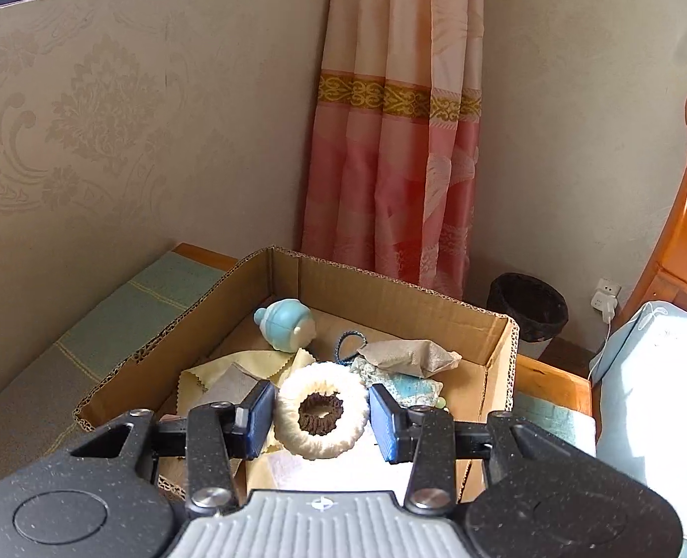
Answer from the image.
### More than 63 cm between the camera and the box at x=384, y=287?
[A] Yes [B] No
[B]

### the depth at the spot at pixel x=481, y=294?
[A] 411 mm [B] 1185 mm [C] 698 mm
[B]

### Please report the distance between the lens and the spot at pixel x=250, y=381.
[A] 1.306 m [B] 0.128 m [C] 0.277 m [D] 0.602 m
[C]

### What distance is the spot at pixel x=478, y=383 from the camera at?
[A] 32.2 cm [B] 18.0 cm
[A]

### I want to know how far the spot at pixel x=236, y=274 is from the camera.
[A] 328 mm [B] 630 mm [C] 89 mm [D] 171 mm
[A]

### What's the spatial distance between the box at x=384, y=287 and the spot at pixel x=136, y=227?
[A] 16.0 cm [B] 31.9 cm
[B]

